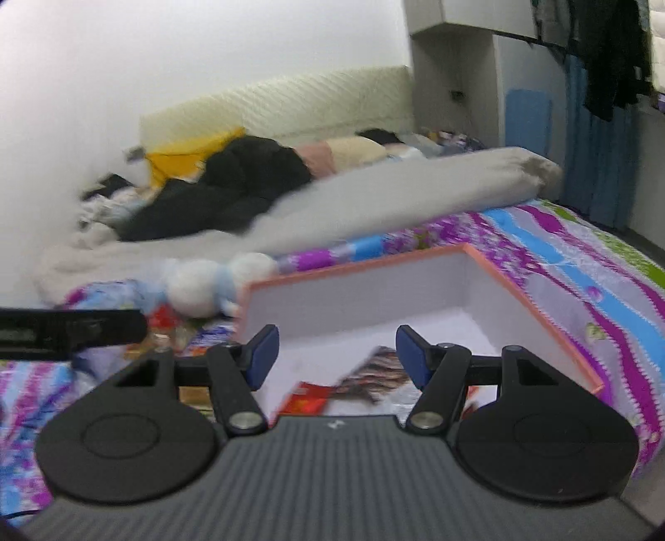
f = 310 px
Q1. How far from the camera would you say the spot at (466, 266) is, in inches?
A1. ~17.5 in

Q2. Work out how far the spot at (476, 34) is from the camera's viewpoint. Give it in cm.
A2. ~142.0 cm

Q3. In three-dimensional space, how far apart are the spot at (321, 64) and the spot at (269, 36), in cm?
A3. ~40.1 cm

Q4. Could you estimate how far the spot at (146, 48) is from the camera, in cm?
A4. ~141.8 cm

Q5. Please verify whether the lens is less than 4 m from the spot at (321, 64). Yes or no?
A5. Yes

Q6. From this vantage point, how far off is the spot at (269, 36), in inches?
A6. ~62.1 in

